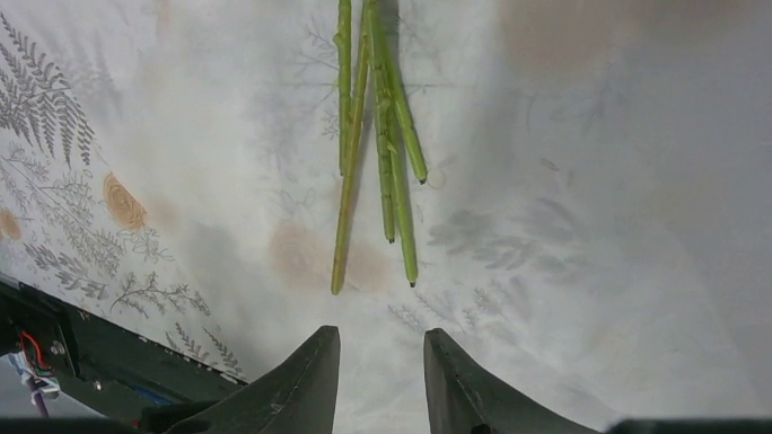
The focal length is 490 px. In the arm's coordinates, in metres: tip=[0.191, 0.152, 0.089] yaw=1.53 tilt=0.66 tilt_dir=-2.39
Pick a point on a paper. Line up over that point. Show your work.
Paper: at (637, 222)
Going straight down, the gripper lands at: (476, 246)
Gap right in the picture ≈ 0.061 m
Gap up in the picture ≈ 0.021 m
Picture right, in the arm's axes = (cos(yaw), sin(yaw)) = (cos(1.53), sin(1.53)) = (0.041, 0.999)
Picture up, in the arm's axes = (-sin(yaw), cos(yaw)) = (-0.999, 0.041)
Move = gap right × picture right + gap up × picture up = 0.061 × (0.041, 0.999) + 0.021 × (-0.999, 0.041) = (-0.018, 0.062) m
Target = tip + move = (0.191, 0.152) + (-0.018, 0.062) = (0.173, 0.214) m
Length of the move = √((-0.018)² + 0.062²) = 0.065 m
Lined up to begin with (within 0.02 m)? 0.065 ≥ 0.02, so no
